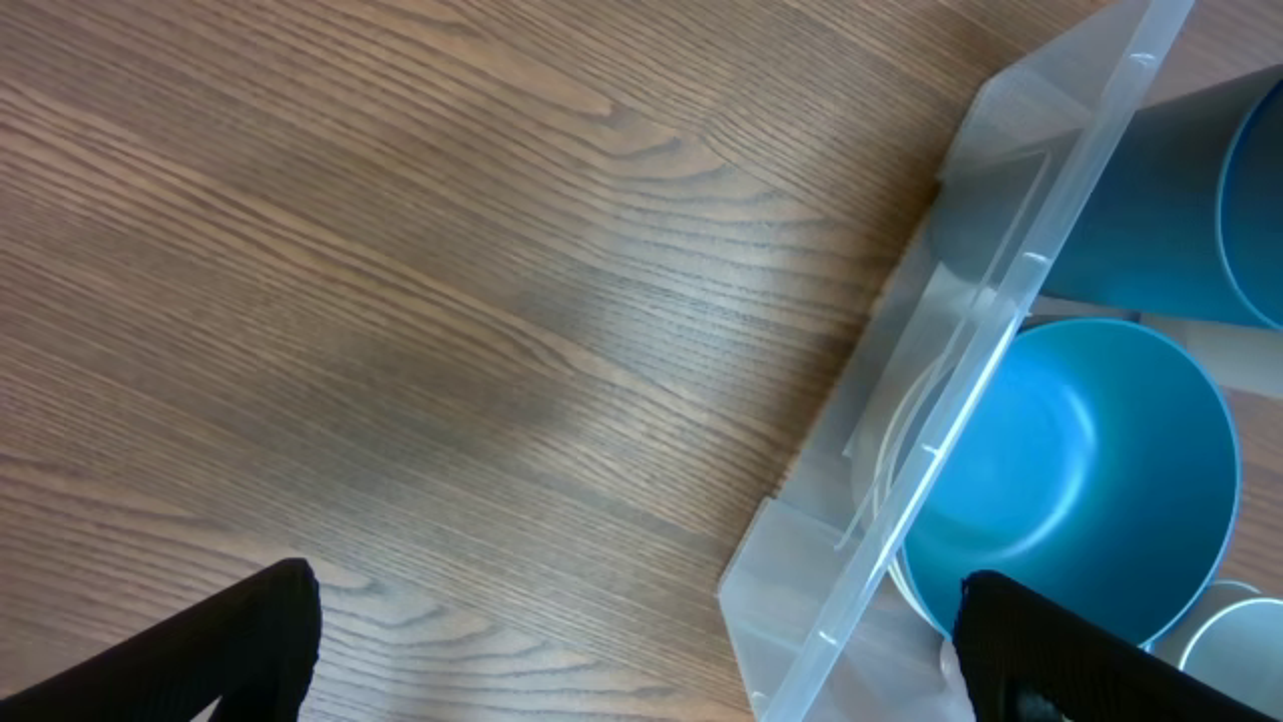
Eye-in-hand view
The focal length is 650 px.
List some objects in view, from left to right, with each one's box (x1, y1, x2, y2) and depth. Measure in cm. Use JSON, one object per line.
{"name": "clear plastic bin", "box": [720, 0, 1193, 722], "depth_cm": 24.9}
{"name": "blue cup", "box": [904, 319, 1241, 646], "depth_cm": 35.6}
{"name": "blue cup", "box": [1042, 66, 1283, 329], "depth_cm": 20.8}
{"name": "white cup", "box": [1153, 580, 1283, 718], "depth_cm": 32.6}

